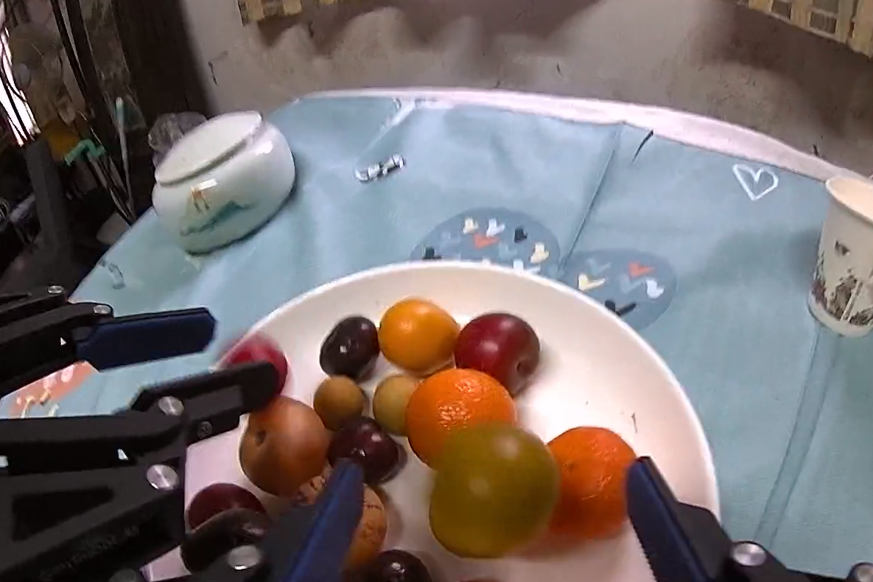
**Question:** Could you tell me the width of the yellow-green fruit seen at <493, 488>?
**Answer:** Something like 45 mm.

**Question:** If I'm looking through this camera, how far away is the oranges seen at <457, 409>?
**Answer:** The oranges seen at <457, 409> sits about 171 mm away.

**Question:** I want the one farther from the camera, the paper cup seen at <864, 254> or the yellow-green fruit seen at <493, 488>.
**Answer:** My answer is the paper cup.

**Question:** Of the pale green lidded jar seen at <223, 180> and the white plate seen at <650, 355>, which has the smaller depth?
**Answer:** The closer one is the white plate.

